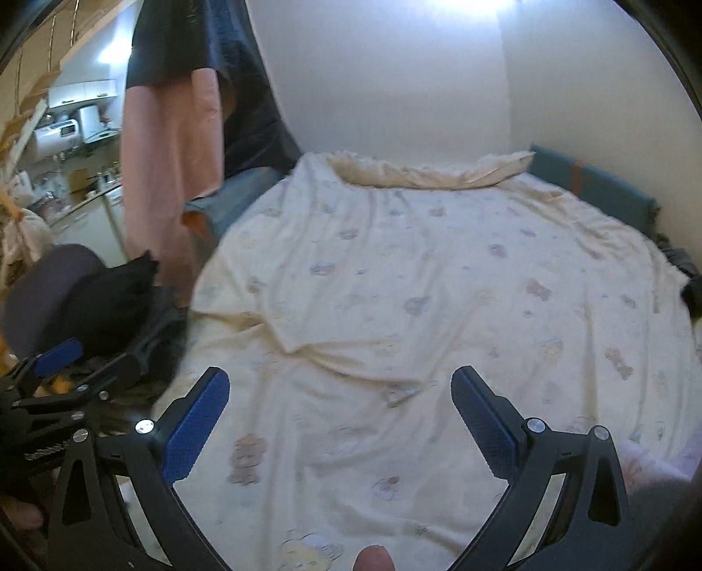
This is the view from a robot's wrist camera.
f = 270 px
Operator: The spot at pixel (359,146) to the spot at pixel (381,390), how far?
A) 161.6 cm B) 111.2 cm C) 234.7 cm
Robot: A
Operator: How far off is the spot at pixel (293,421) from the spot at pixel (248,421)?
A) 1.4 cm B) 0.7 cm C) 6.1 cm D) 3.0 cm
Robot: C
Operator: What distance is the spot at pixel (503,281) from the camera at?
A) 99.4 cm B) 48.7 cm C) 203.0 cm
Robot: B
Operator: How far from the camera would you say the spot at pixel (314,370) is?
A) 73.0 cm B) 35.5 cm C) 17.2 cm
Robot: B
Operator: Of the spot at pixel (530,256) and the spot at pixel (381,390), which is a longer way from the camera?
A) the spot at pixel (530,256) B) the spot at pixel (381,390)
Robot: A
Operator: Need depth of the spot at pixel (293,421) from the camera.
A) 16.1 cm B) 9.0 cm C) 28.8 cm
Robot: C
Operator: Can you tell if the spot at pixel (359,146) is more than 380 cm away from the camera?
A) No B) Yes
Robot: A
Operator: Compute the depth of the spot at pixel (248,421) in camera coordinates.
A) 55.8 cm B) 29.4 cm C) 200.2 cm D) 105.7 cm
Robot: B
